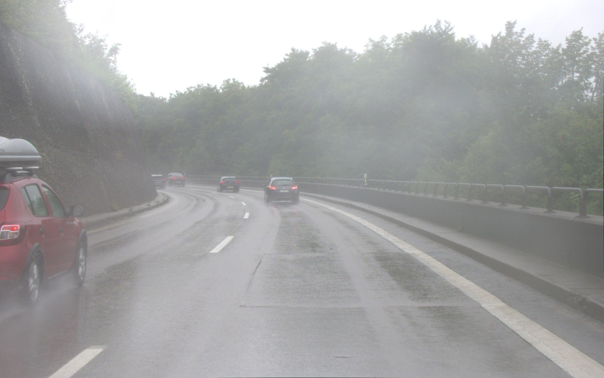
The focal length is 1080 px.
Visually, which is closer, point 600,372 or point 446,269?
point 600,372

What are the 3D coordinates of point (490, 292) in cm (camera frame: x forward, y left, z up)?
(1391, -246, -137)

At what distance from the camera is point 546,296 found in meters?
13.4

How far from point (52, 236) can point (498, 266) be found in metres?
8.66

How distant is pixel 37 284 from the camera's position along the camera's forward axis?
438 inches

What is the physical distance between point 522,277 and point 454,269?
2.17 m

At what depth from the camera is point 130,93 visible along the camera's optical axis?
212 feet

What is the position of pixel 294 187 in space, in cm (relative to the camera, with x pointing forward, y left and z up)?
(5784, 27, -14)

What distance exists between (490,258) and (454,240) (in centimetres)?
453

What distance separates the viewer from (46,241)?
12130mm

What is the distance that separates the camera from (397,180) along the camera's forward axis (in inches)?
2885

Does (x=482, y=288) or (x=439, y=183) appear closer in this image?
(x=482, y=288)

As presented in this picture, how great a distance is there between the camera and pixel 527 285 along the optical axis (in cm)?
1472

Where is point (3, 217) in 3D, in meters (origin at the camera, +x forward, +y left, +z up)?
(10.88, 2.99, -0.32)

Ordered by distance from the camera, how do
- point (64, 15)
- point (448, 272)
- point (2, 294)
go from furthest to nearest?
point (64, 15) > point (448, 272) > point (2, 294)

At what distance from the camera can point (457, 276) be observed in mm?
15788

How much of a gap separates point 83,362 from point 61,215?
14.9 feet

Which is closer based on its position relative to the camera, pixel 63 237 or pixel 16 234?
pixel 16 234

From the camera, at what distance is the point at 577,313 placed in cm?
1167

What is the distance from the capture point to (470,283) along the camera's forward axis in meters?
15.2

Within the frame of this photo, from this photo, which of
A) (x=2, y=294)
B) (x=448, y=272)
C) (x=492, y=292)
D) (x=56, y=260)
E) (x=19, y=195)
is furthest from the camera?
(x=448, y=272)

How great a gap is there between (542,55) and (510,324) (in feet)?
114

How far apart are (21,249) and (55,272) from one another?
1588 millimetres
